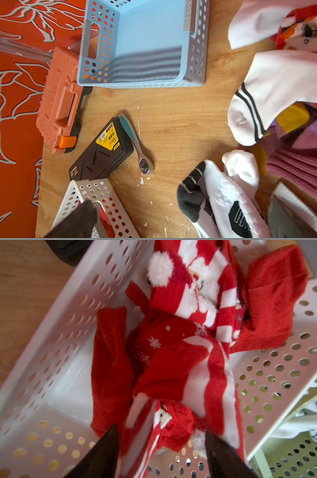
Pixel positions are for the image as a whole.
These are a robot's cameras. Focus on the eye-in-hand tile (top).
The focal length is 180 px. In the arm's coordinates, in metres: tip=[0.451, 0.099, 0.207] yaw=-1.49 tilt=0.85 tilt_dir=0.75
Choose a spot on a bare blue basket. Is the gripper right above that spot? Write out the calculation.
Bare blue basket: at (142, 33)
Where the gripper would land: (255, 171)
Gap right in the picture ≈ -0.242 m
Gap up in the picture ≈ 0.261 m
Picture right, in the arm's axes = (cos(yaw), sin(yaw)) = (cos(-1.49), sin(-1.49)) = (0.081, -0.997)
Picture up, in the arm's axes = (-sin(yaw), cos(yaw)) = (0.997, 0.081)
Move = gap right × picture right + gap up × picture up = -0.242 × (0.081, -0.997) + 0.261 × (0.997, 0.081) = (0.241, 0.262) m
Goal = tip + move = (0.451, 0.099) + (0.241, 0.262) = (0.692, 0.361) m
Length of the move = √(0.241² + 0.262²) = 0.356 m
Lined up (within 0.02 m)? 0.356 ≥ 0.02, so no
